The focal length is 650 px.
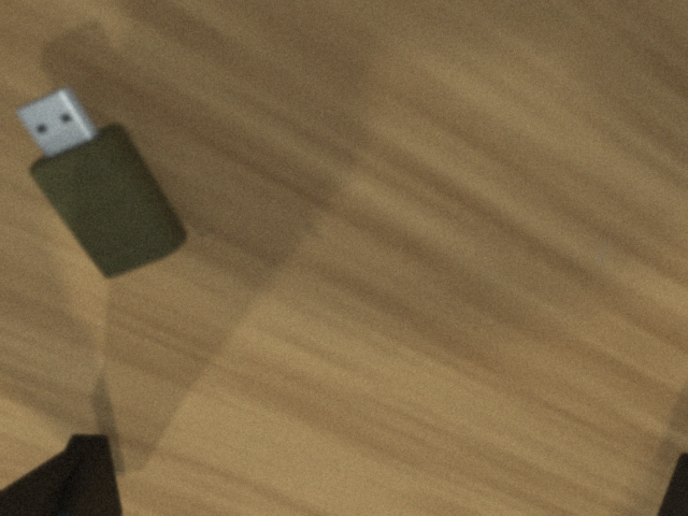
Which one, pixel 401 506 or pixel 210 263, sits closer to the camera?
pixel 210 263

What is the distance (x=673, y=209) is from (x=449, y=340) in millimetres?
40

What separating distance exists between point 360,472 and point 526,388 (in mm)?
35

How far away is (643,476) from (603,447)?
1.2 centimetres

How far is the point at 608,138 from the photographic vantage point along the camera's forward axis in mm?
91

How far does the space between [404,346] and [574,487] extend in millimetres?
50

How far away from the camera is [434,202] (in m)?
0.095

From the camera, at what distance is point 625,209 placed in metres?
0.097

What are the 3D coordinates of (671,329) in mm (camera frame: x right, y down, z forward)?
(55, 12, 108)

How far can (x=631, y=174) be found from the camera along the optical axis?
0.308 ft

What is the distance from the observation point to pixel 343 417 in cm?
11.7

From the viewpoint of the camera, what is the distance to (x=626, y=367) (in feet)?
0.368

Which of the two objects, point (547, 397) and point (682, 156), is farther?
point (547, 397)

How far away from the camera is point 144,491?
0.411ft

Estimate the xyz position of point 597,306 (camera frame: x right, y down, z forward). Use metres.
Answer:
(0.041, 0.008, 0.106)

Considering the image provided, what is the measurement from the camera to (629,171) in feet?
0.307

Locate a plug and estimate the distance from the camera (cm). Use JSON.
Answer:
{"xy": [100, 185], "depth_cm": 8.4}
